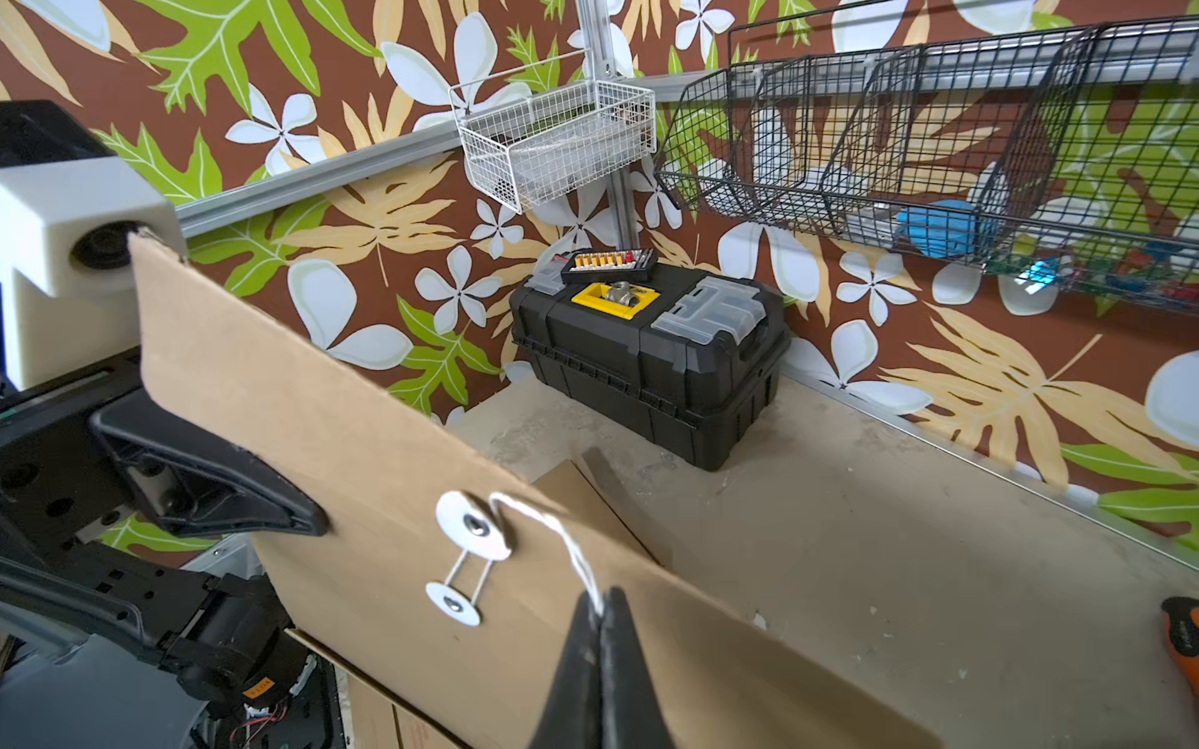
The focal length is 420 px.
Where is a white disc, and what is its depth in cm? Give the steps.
Position in the image: (447, 599)
Edge pixels: (426, 585), (479, 621)
Apparent size = √((479 - 426)² + (621 - 585)²) = 64 px
Physical size ≈ 2.2 cm
Depth = focal length × physical size / apparent size = 420 × 2.2 / 64 = 14.4 cm
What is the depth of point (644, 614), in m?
0.102
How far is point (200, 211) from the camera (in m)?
0.484
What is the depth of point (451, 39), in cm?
59.1
